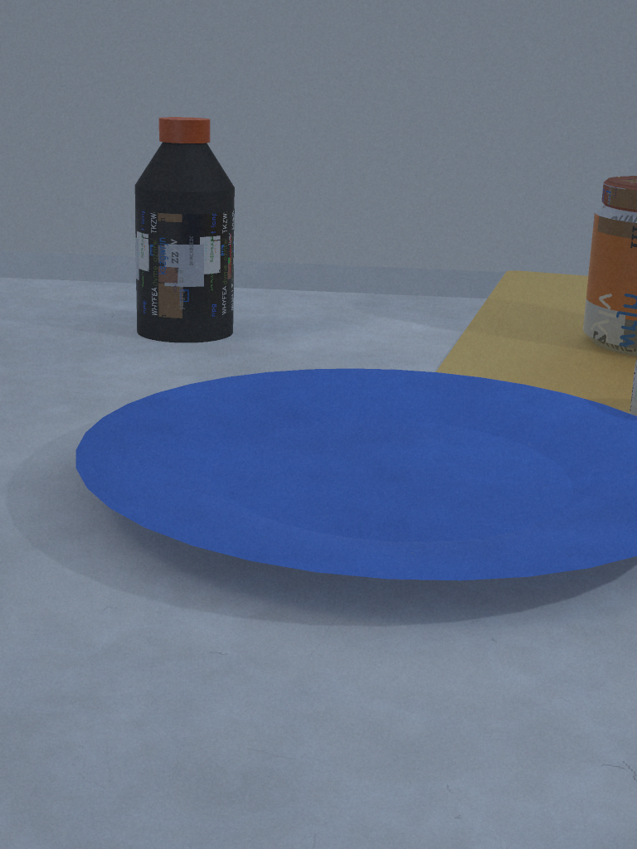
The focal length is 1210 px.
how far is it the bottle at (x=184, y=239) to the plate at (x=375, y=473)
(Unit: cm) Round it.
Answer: 26
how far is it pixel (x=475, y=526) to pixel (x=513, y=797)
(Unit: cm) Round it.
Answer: 16
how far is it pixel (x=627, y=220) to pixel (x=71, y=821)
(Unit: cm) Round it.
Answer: 52
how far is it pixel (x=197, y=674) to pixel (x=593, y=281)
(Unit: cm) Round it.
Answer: 46
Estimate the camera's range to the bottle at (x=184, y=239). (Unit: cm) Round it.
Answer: 70
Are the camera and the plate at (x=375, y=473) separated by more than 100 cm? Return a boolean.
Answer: false
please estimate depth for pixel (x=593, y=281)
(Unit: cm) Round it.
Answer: 73
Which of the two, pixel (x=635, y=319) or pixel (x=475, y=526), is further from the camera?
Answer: pixel (x=635, y=319)
